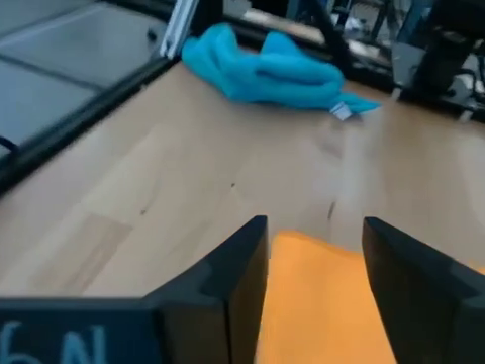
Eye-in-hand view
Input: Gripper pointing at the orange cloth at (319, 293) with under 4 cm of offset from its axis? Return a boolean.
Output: False
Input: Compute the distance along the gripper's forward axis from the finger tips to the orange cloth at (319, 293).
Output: 9.0 cm ahead.
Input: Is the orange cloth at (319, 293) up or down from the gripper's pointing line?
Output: Go down.
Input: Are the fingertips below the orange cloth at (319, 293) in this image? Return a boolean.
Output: False.
